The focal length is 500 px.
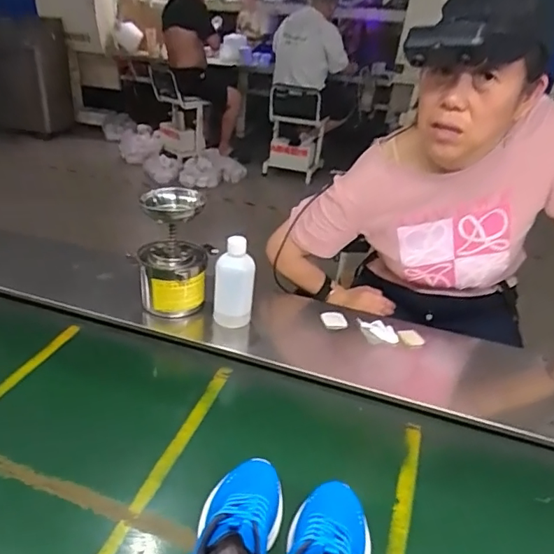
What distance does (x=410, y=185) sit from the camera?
994mm

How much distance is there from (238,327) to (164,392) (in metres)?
0.198

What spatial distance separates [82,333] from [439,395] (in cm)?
75.7

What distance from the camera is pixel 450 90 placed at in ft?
2.716

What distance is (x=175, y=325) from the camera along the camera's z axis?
997 mm

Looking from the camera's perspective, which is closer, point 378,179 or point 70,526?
point 70,526

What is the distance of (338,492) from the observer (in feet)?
2.072

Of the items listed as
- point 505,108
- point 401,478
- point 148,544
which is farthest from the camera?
point 505,108

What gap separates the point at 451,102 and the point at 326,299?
0.487 metres

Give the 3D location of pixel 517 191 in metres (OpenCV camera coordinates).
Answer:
(0.416, -0.135, 0.993)

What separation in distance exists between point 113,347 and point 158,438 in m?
0.212

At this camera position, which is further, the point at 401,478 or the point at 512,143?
the point at 512,143

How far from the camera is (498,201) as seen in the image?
1003 mm

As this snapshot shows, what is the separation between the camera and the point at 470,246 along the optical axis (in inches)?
41.51

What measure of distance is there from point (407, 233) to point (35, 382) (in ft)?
2.521

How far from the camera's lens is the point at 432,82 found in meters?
0.848

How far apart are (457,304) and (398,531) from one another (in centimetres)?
64.0

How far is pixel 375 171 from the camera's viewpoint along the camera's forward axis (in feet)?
3.283

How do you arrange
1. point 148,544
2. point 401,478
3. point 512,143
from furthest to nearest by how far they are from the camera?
point 512,143, point 401,478, point 148,544

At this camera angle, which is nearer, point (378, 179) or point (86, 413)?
point (86, 413)

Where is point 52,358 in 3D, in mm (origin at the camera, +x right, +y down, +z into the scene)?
(-429, 155, 897)

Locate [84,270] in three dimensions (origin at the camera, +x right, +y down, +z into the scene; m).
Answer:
(-0.452, -0.012, 1.144)

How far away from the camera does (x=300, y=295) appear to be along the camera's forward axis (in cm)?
117.5
